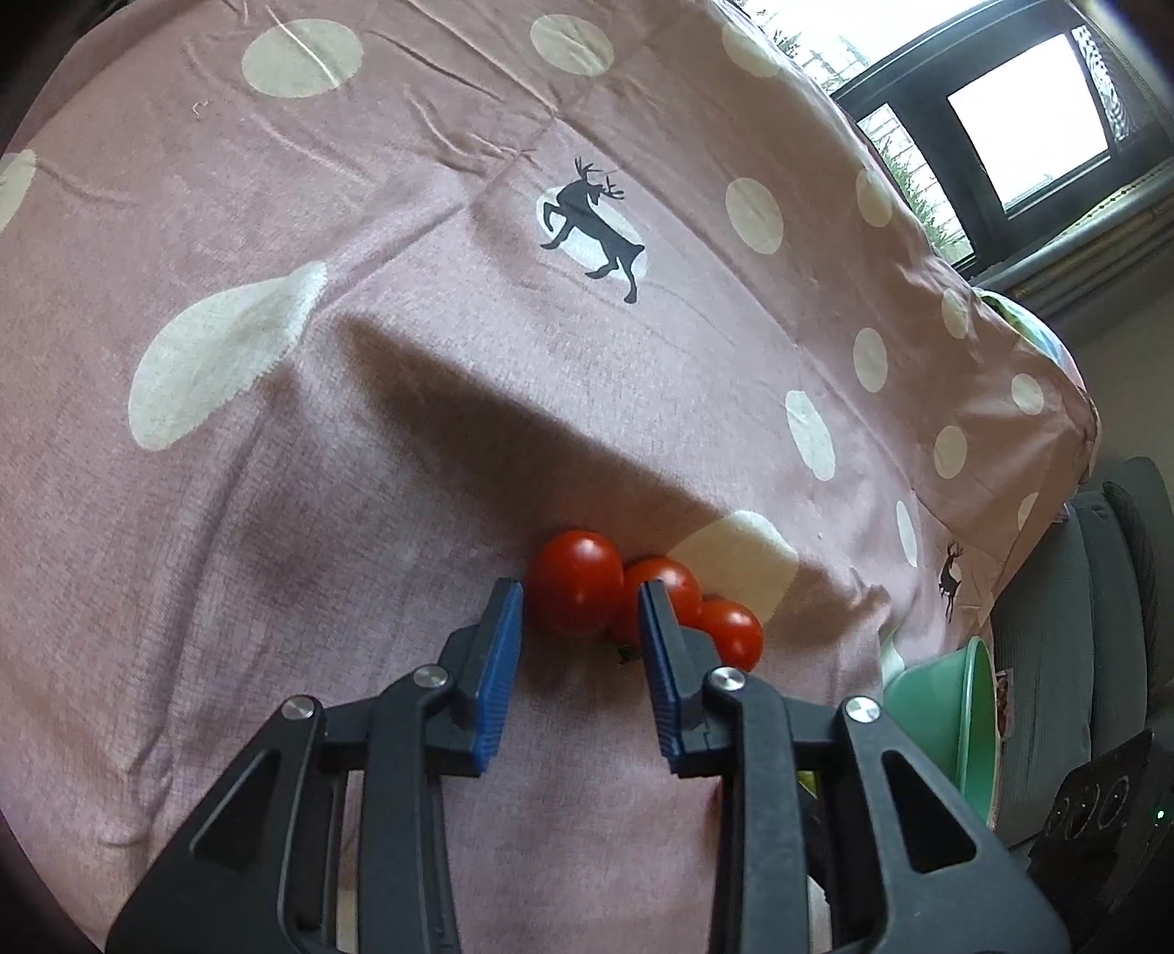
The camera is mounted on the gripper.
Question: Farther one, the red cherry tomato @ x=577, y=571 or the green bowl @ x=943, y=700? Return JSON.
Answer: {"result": "green bowl"}

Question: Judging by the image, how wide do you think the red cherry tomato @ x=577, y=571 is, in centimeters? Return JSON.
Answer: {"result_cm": 2.6}

